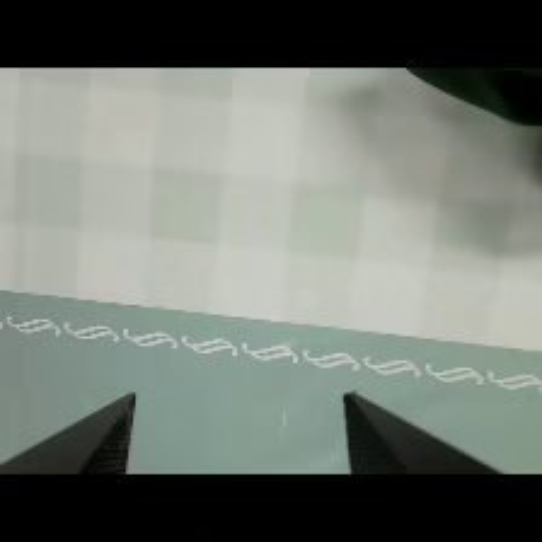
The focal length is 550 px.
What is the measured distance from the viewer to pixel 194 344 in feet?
1.083

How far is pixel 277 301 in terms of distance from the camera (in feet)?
1.060

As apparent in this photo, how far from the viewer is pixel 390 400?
0.329 meters

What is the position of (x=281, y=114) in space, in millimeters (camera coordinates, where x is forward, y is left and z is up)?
(304, -26, 102)

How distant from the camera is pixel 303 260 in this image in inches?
12.52

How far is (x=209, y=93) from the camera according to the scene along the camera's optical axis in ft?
0.998

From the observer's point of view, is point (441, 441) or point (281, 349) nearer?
point (441, 441)

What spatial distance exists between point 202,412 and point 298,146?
0.166 m

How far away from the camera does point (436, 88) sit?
11.73 inches

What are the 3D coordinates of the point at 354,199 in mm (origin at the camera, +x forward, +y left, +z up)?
(311, -67, 57)

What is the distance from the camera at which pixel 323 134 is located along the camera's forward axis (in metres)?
0.306

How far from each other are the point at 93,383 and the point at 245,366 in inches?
3.69

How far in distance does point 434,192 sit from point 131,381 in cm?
20.7

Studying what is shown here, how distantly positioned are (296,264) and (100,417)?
0.178m

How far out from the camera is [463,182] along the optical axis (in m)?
0.307

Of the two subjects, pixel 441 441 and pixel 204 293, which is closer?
pixel 441 441

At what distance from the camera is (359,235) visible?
0.314m

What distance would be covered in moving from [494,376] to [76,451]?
26.3 cm

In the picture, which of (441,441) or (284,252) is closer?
(441,441)

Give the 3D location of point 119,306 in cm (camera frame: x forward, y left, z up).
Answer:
(32.9, 6.9, -0.3)

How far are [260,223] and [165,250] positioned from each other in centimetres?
5.7
